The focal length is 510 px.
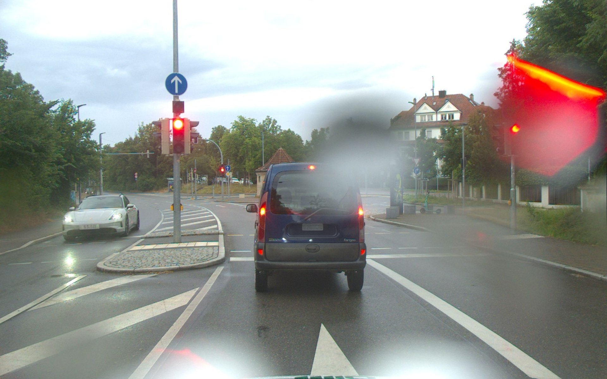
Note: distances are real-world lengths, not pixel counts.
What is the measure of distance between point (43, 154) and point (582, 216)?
21.8 metres

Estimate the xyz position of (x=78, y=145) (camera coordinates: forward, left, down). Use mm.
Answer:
(37881, 17037, -2934)

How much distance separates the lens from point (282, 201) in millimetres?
7155

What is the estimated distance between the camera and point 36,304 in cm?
702

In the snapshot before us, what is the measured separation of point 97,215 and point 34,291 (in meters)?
8.83

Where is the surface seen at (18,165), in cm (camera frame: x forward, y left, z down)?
(2269, 1290, -91)

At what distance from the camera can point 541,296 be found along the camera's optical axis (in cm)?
720

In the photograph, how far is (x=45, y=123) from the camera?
2604cm

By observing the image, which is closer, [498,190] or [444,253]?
[444,253]

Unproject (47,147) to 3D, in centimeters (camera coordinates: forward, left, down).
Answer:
(2311, 1183, -171)

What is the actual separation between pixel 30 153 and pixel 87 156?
57.1ft

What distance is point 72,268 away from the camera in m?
10.4

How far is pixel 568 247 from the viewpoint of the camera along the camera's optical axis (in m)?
11.8

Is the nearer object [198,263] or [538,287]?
[538,287]

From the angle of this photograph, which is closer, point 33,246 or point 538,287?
point 538,287

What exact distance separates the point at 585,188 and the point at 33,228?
22.1 m

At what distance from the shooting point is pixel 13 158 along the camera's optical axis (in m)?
22.2

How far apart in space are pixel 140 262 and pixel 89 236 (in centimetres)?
731

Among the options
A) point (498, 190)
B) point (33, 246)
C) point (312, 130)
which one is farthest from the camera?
point (312, 130)

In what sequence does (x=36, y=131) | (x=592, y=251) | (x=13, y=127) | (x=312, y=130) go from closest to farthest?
(x=592, y=251)
(x=13, y=127)
(x=36, y=131)
(x=312, y=130)

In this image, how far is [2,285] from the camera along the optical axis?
875 centimetres

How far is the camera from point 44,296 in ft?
25.2

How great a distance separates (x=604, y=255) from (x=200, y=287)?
7.99 meters
